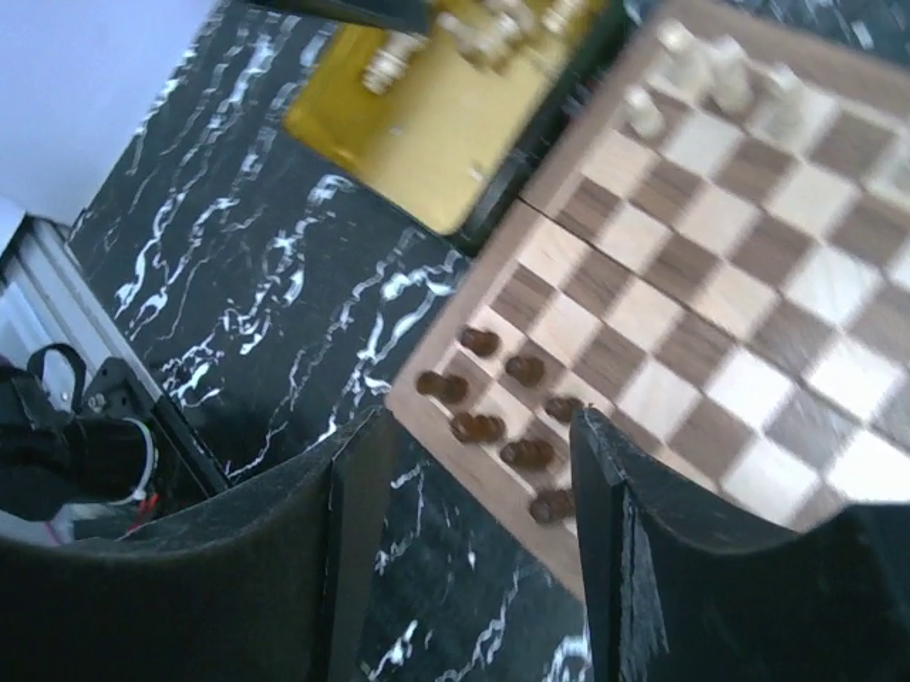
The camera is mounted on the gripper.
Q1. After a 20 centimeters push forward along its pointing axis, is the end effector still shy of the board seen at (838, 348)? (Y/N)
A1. N.

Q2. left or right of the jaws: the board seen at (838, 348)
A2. right

